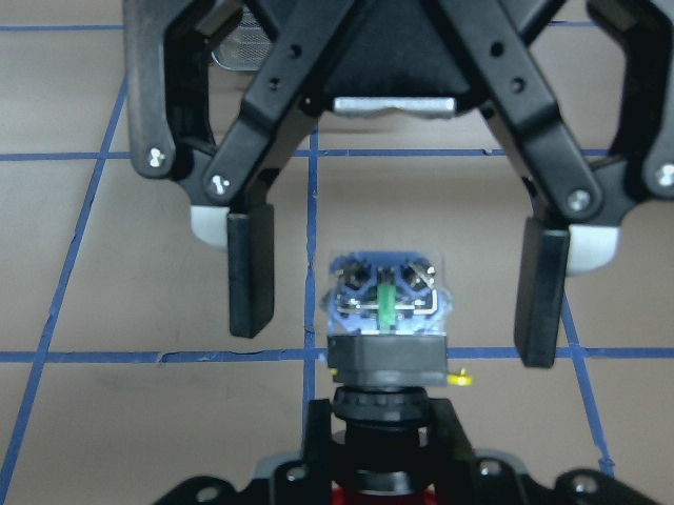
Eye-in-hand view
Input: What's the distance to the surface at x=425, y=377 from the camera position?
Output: 135mm.
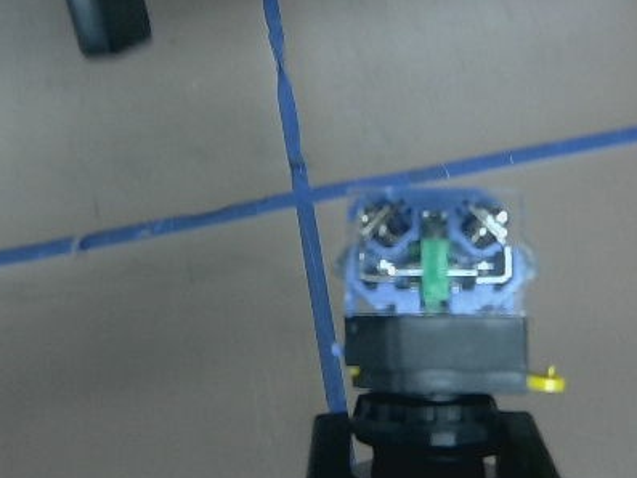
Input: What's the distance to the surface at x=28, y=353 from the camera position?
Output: 418mm.
